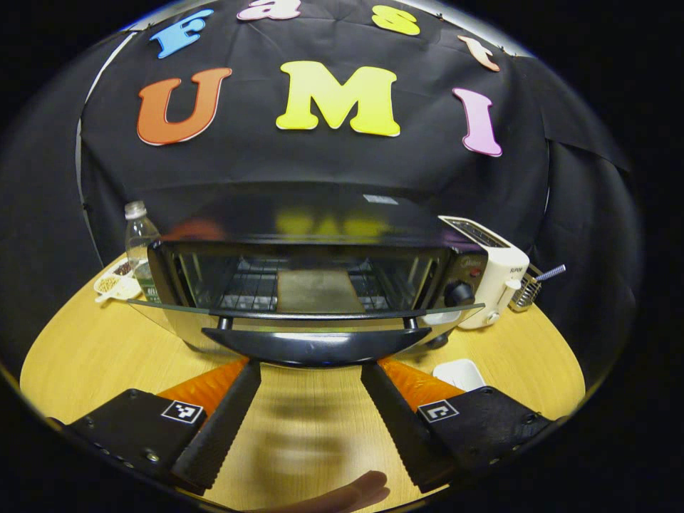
### How far is the spot at (468,336) away from the oven door handle seen at (316,345) (centimeters)?
approximately 32.2 centimeters

### Please tell me whether the oven door handle seen at (316,345) or the spot at (254,404) is farther from the camera.
the spot at (254,404)

### Is the spot at (432,107) or the spot at (486,320) the nearer one?
the spot at (486,320)

### Based on this photo, what's the distance between the spot at (432,107) and the spot at (257,343) (centimeters)?
approximately 77.7 centimeters

### Find the distance between the spot at (257,343) and the camera. Give it in centimeters.
approximately 10.8 centimeters

